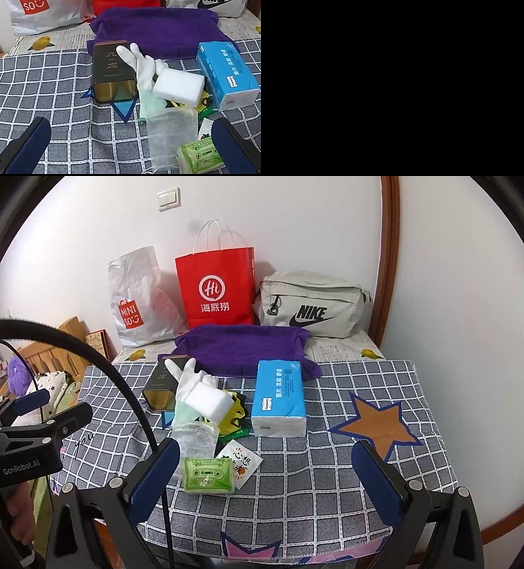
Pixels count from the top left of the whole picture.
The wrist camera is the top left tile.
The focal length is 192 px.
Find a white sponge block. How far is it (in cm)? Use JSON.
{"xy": [178, 86], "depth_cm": 31.6}
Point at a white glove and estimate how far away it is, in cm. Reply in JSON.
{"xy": [139, 62], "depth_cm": 36.3}
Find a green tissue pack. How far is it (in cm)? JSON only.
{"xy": [199, 156], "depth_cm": 25.0}
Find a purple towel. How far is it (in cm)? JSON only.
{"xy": [160, 31], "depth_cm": 54.2}
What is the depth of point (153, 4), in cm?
60.5
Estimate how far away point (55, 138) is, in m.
0.30
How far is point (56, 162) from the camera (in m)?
0.28
